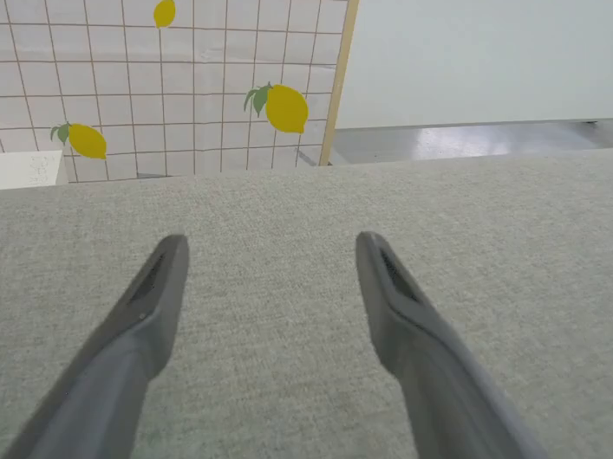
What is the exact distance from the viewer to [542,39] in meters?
1.071

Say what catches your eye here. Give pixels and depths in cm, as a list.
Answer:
- post (347,33): 68.2 cm

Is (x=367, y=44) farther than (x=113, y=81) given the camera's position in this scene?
Yes

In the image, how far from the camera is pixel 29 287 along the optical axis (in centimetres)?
13.5

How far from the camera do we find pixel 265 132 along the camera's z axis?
733 mm

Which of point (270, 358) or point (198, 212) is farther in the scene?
point (198, 212)

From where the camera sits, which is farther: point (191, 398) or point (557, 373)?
point (557, 373)

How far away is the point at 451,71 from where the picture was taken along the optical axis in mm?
1025

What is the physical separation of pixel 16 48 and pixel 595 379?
67.4 centimetres

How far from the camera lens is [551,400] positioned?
130 millimetres

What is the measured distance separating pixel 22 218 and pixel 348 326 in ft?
0.463

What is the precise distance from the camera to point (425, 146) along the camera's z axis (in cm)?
111.8

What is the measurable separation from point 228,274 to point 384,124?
94.7cm

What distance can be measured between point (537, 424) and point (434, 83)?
101.4 cm

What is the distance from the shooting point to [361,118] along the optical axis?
39.50 inches

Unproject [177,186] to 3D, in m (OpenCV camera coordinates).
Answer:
(-0.065, -0.022, 0.207)

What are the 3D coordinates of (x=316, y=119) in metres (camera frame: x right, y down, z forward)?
(0.016, -0.194, 0.755)

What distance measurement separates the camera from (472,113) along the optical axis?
3.696ft
